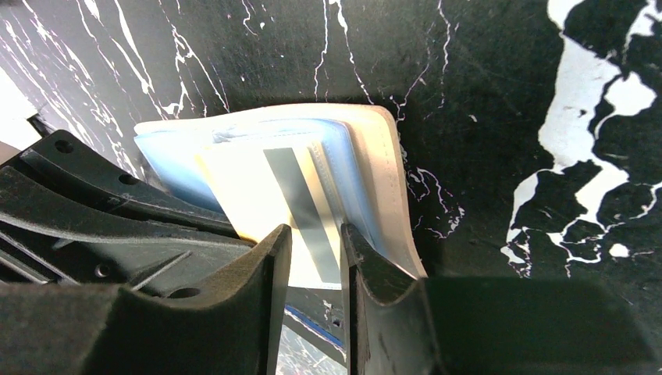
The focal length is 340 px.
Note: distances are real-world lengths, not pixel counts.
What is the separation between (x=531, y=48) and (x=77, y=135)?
0.472m

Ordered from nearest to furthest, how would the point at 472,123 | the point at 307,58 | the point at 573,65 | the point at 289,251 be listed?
the point at 573,65 < the point at 472,123 < the point at 307,58 < the point at 289,251

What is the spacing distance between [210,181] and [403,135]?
0.319ft

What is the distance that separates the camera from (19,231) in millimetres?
146

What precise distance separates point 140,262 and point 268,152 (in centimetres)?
9.3

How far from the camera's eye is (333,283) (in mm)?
181

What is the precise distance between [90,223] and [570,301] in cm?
17.9

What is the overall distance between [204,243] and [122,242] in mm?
36

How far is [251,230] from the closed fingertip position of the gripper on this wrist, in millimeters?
39

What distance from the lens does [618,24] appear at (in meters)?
0.061

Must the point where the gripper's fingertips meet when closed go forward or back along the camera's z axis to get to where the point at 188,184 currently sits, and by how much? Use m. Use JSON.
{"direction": "forward", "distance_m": 0.033}

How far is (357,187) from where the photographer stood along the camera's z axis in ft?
0.414

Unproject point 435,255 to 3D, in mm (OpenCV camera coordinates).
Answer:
(41, 26, 135)

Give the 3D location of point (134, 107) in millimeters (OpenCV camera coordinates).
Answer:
(-134, -57, 229)

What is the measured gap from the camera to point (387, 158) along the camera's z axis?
11.1 centimetres

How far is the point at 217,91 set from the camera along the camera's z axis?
0.154 meters

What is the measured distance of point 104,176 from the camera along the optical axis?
17.3 cm

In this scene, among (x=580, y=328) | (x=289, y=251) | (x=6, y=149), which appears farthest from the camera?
(x=6, y=149)

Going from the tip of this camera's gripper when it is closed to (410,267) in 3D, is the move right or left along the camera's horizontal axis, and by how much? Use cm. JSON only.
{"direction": "right", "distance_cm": 4.0}

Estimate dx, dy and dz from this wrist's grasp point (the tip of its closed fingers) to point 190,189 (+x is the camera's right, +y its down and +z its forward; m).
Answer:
(-0.069, -0.018, 0.035)

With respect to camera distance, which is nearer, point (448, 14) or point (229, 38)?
point (448, 14)

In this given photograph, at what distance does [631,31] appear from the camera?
2.38 inches

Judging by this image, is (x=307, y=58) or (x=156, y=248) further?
(x=156, y=248)

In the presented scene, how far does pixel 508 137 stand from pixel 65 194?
19.6cm

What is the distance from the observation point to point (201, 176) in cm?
17.5

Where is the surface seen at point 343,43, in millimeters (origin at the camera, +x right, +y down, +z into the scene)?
(4, -43, 98)

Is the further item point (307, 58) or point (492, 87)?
point (307, 58)
